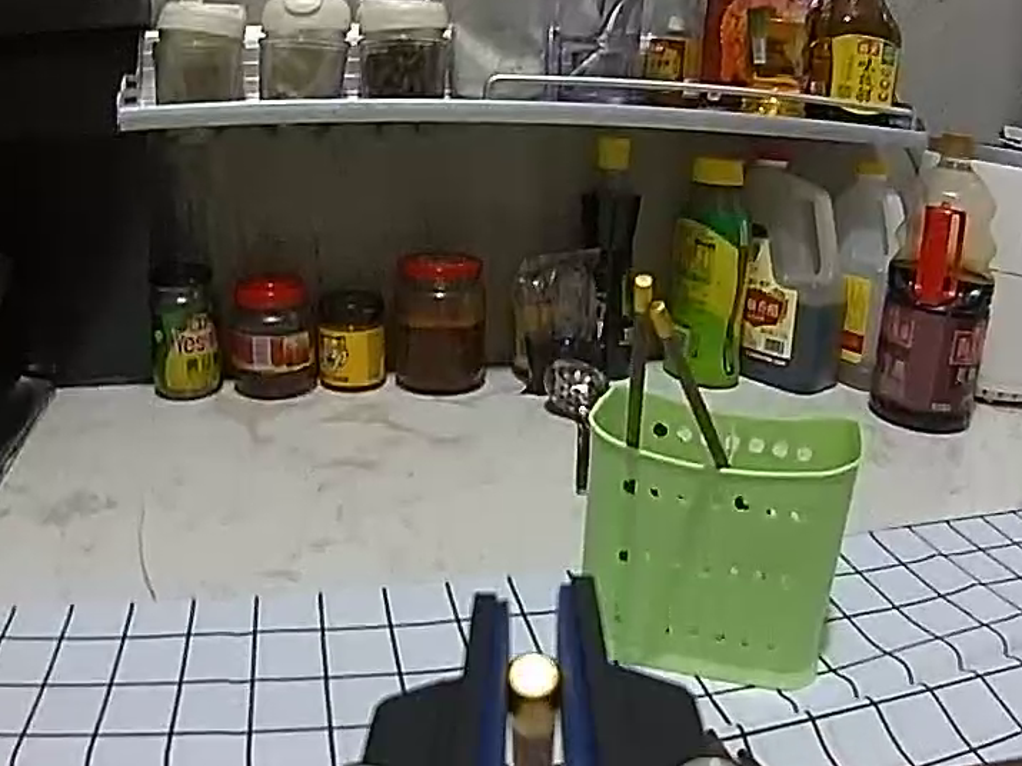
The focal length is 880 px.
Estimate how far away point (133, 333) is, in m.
0.845
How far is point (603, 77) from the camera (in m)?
0.778
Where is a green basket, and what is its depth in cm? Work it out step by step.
Location: (712, 568)
Edge pixels: (587, 521), (837, 555)
Size in pixels = √((837 − 587)² + (555 − 521)²) = 252 px
Physical size ≈ 13.3 cm
Depth = focal length × physical size ÷ size in pixels = 880 × 13.3 ÷ 252 = 46.4 cm
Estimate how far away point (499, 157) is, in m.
0.880
